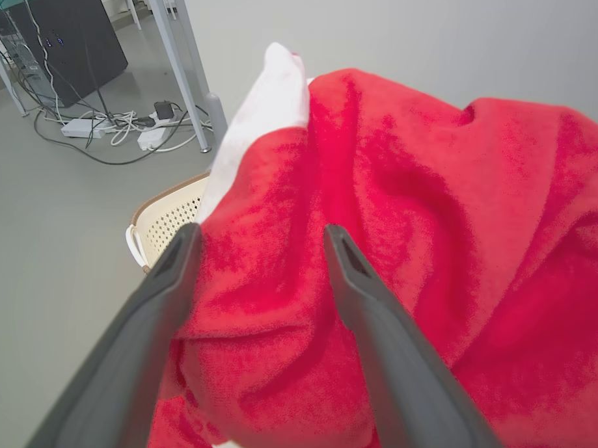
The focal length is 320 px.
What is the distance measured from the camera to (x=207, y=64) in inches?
28.42

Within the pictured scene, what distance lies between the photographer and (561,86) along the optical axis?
0.51 meters

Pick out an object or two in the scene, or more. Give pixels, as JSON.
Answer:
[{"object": "basket", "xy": [168, 215]}]

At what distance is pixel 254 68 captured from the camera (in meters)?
0.68

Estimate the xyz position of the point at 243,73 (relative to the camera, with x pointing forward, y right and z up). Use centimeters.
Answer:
(70.6, -12.7, 34.5)

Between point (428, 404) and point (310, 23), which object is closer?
point (428, 404)

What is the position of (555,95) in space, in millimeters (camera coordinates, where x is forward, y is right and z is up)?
(518, 407, 205)

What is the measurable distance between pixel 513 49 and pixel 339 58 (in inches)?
11.02

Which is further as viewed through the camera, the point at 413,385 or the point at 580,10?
the point at 580,10

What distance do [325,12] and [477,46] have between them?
25.7 cm

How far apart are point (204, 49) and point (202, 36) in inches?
1.15

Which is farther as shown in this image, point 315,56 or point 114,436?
point 315,56

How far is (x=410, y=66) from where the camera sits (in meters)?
0.57

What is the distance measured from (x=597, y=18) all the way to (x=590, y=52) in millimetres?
47

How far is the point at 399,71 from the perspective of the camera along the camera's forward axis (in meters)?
0.58

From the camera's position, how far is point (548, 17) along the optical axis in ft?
1.49

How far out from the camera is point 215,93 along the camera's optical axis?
775mm

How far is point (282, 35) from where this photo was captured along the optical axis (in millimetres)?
612
